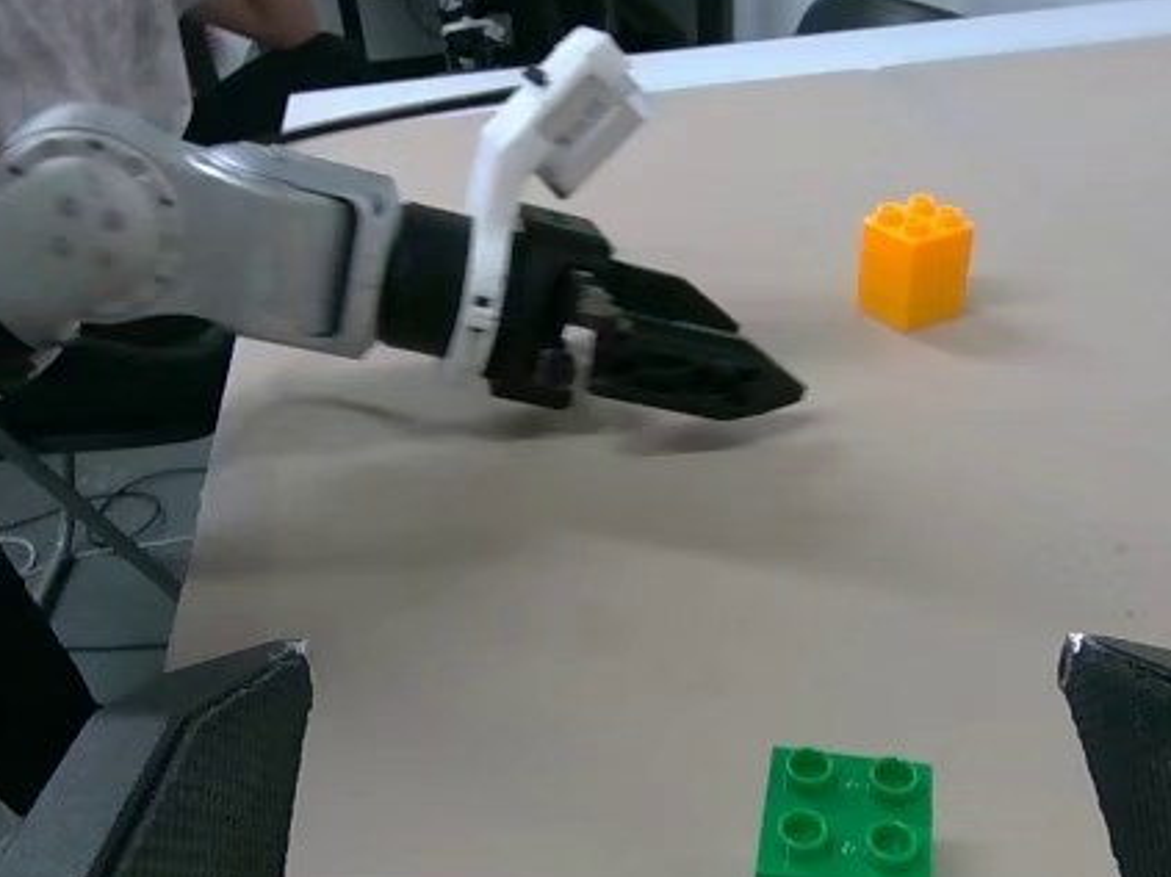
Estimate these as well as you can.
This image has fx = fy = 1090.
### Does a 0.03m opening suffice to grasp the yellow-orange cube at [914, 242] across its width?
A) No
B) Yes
A

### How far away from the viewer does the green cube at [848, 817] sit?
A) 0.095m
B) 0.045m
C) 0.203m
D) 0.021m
C

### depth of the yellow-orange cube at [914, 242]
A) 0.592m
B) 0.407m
B

